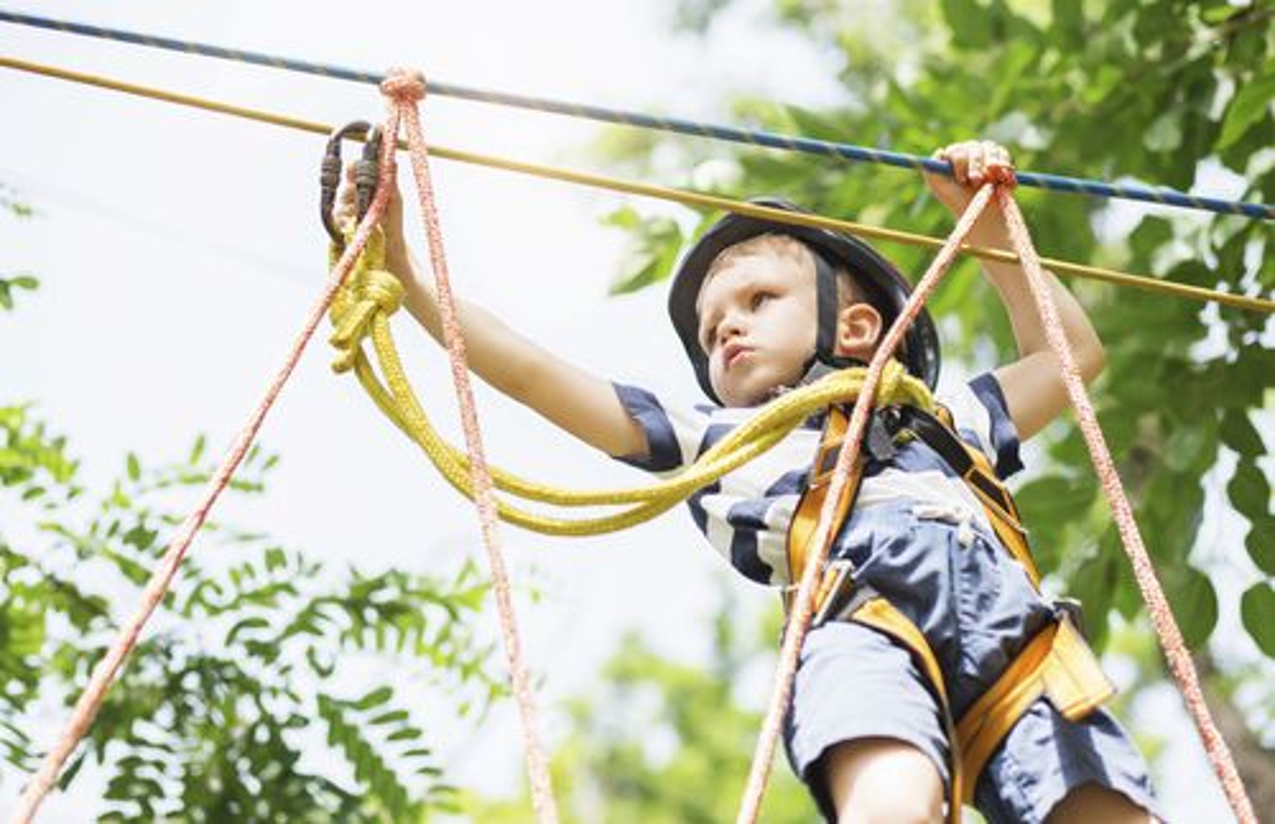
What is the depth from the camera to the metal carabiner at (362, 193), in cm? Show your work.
Edge pixels: (351, 121), (342, 249)
Real span across the view: about 10.7 cm
Apparent span = sqrt((351 - 342)^2 + (249 - 121)^2) = 128 px
Focal length: about 3490 px
Depth = focal length * real span / apparent span = 3490 * 10.7 / 128 = 291.7 cm
